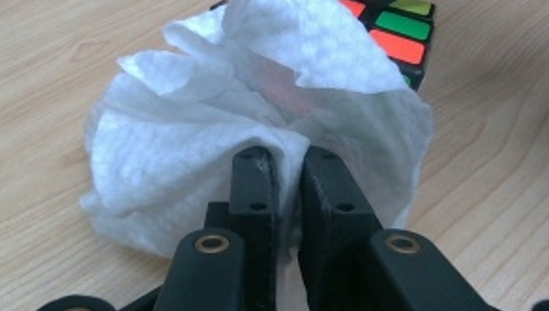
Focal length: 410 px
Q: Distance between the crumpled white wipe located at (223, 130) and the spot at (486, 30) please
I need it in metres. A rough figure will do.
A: Roughly 0.17 m.
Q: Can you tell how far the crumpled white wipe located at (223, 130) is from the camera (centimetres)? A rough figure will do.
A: The camera is 10 cm from the crumpled white wipe located at (223, 130).
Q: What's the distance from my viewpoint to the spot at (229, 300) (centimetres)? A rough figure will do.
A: Somewhere near 6 cm.
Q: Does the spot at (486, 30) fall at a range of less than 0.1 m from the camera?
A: No
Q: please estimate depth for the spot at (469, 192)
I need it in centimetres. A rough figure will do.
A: Looks like 16 cm.
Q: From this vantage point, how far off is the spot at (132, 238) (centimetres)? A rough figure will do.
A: The camera is 13 cm from the spot at (132, 238).
